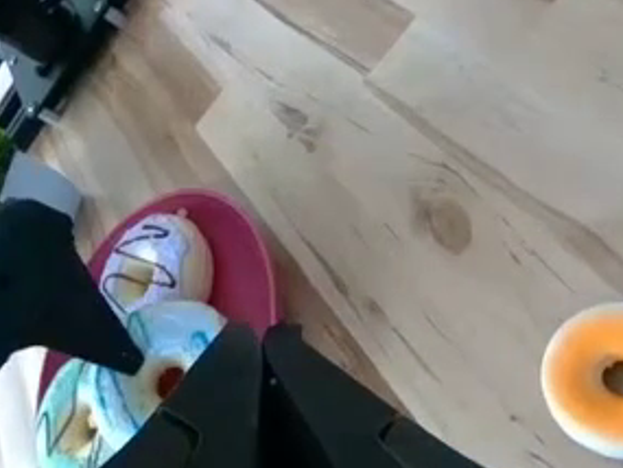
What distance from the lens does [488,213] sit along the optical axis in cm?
31.2

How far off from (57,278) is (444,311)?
160 millimetres

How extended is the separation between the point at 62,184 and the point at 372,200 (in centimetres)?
27.8

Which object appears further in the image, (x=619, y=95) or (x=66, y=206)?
(x=66, y=206)

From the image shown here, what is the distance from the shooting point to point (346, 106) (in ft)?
1.281

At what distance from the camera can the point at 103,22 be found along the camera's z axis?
604 millimetres

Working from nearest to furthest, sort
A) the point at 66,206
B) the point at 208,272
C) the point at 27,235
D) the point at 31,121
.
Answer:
the point at 27,235 < the point at 208,272 < the point at 66,206 < the point at 31,121

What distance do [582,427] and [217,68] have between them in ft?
1.091

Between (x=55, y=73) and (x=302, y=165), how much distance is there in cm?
32.2

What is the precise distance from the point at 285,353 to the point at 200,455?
0.099 ft

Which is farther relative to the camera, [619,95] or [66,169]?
[66,169]

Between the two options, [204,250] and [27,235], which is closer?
[27,235]

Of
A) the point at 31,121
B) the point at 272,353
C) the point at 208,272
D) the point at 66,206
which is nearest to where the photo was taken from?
the point at 272,353

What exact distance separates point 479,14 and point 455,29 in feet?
0.042

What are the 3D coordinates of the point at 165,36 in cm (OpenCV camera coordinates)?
(-11.6, -15.6, 54.7)

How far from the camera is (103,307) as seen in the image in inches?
12.10

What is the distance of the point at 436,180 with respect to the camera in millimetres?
335

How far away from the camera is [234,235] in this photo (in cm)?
38.9

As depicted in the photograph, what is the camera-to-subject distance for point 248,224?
1.228 feet

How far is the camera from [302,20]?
0.441 metres

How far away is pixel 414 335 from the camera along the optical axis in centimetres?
31.3

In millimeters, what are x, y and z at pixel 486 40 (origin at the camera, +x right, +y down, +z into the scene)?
(79, -90, 346)

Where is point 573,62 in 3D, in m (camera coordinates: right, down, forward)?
(0.107, -0.071, 0.312)
